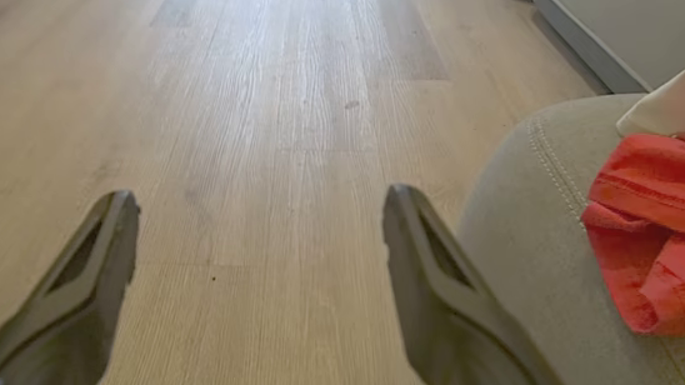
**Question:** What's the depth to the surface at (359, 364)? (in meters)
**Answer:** roughly 0.747 m

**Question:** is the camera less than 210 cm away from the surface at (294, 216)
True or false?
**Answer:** true

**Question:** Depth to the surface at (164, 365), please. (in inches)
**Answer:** roughly 28.3 in

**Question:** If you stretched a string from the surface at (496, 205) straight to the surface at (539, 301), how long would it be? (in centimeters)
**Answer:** roughly 10.7 cm

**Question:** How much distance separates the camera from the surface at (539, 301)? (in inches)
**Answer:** roughly 16.6 in

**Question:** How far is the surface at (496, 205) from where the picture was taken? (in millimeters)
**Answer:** roughly 511 mm

